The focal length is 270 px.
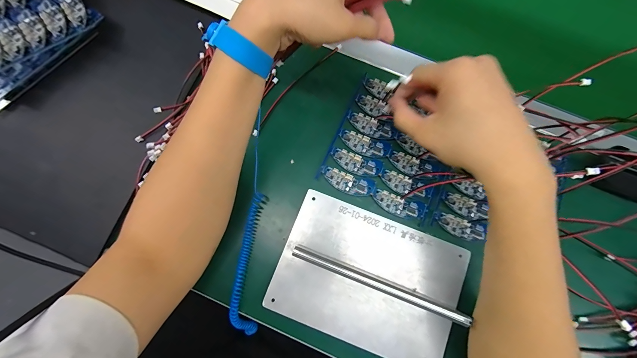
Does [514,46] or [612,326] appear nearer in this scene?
[612,326]

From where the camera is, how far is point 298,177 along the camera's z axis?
0.337m

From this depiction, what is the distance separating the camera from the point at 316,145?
345 millimetres

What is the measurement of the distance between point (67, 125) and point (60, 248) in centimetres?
15.7

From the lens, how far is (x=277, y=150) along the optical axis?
1.130ft

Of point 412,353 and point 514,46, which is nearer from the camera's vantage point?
point 412,353

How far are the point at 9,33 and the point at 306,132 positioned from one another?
38.5 cm

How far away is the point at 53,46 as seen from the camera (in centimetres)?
34.3

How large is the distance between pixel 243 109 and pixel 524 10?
1141 millimetres

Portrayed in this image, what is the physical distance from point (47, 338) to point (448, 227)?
363mm

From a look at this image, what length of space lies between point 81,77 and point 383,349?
0.507m

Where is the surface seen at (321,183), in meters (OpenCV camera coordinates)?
(0.003, 0.006, 0.335)

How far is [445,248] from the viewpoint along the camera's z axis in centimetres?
31.6

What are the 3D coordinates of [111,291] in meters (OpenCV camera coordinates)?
(-0.174, 0.095, 0.230)

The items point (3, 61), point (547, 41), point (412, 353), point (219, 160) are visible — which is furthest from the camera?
point (547, 41)

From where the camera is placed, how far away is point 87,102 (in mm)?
361

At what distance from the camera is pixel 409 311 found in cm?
30.1

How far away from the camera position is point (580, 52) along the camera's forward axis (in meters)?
0.849

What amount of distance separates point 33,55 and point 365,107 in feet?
1.378

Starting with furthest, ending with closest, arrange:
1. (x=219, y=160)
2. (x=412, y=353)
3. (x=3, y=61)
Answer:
(x=3, y=61) > (x=412, y=353) > (x=219, y=160)

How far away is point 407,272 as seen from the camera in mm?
307

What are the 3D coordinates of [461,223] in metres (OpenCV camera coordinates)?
(0.167, 0.052, 0.320)
